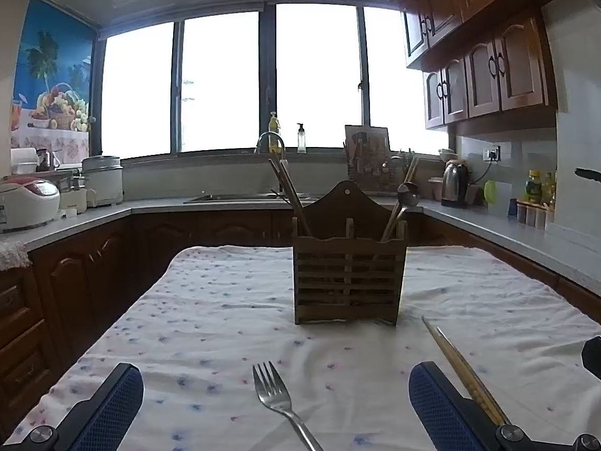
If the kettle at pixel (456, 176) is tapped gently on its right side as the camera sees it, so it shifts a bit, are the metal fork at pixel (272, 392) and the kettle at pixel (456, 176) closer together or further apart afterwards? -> closer together
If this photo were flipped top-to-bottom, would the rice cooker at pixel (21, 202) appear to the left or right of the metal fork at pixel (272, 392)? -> left
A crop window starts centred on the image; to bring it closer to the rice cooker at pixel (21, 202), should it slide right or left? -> left
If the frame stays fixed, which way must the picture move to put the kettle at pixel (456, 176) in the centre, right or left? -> left
